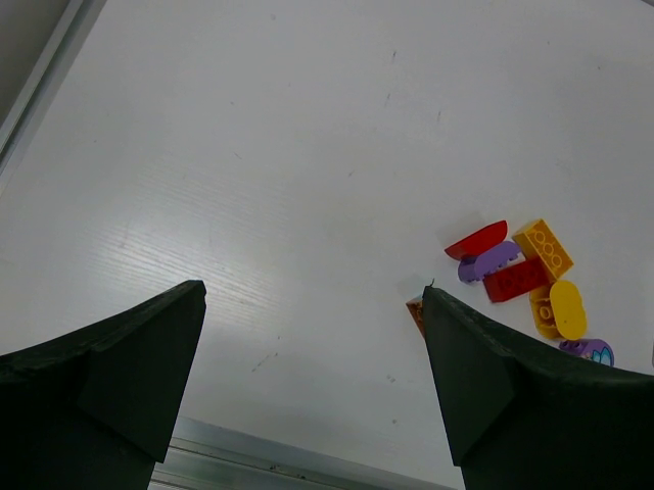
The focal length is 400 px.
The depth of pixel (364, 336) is 0.39 meters.
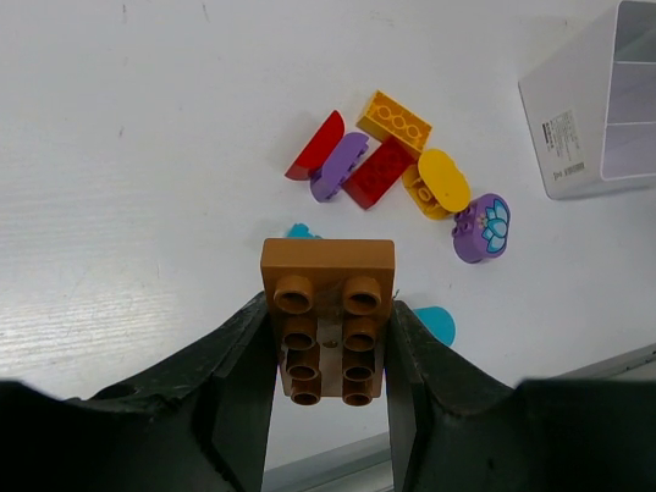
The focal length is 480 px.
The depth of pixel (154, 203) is 0.37 meters.
